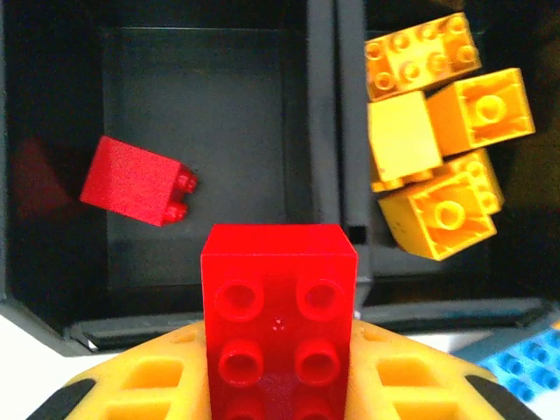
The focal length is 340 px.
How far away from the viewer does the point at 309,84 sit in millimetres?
122

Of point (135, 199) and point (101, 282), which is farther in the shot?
point (101, 282)

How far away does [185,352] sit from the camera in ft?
0.24

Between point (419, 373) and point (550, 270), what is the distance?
0.15 metres

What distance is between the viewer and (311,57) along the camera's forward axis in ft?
0.40

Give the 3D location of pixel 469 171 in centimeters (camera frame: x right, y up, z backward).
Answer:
(9.8, 2.0, -17.2)

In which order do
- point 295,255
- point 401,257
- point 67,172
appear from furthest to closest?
point 401,257, point 67,172, point 295,255

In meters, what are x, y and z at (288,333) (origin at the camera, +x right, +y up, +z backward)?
(0.003, -0.025, -0.070)

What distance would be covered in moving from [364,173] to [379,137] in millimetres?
56

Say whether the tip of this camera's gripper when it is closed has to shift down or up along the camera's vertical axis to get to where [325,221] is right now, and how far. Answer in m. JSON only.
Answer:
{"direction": "up", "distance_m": 0.031}

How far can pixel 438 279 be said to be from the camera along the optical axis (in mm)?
199

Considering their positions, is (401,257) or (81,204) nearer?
(81,204)

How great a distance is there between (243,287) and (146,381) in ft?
0.08

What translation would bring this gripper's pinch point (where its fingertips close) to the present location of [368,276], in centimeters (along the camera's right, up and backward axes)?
(3.2, 1.2, -2.8)

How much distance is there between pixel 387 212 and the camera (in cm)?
19.3

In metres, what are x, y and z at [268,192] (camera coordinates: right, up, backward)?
(-0.004, 0.010, -0.196)

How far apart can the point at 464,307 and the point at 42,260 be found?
0.18m

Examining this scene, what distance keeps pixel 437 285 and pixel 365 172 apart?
10.1 centimetres

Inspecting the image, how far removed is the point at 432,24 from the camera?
0.18 m

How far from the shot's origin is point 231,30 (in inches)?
7.64

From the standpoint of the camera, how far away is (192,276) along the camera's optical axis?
0.635 feet

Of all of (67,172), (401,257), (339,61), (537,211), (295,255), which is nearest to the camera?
(295,255)

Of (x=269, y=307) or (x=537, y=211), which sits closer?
(x=269, y=307)

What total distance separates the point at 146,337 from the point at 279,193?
0.10 metres

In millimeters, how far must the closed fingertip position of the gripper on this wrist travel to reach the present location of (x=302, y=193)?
65

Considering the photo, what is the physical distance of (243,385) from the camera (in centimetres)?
6.8

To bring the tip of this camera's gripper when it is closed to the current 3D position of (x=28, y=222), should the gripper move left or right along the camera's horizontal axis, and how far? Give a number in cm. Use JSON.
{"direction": "left", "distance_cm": 9.0}
